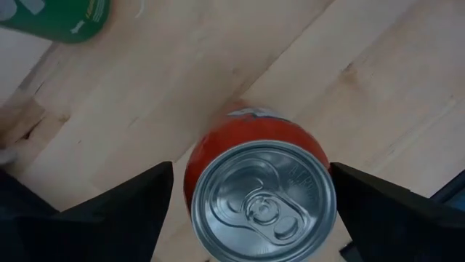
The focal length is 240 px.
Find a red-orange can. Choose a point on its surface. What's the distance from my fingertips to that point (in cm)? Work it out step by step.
Where the fingertips would meet: at (255, 174), depth: about 11.0 cm
Red-orange can: at (260, 195), depth: about 9.0 cm
Forward = object depth - fingertip depth = 9.0 - 11.0 = -2.0 cm
Right of the fingertips: about 0.0 cm
Down from the fingertips: about 0.4 cm
Total distance = sqrt(forward^2 + right^2 + down^2) = sqrt((-2.0)^2 + 0.0^2 + 0.4^2) = 2.0 cm
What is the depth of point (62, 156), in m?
0.208
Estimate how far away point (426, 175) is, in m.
0.226
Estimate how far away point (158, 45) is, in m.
0.191
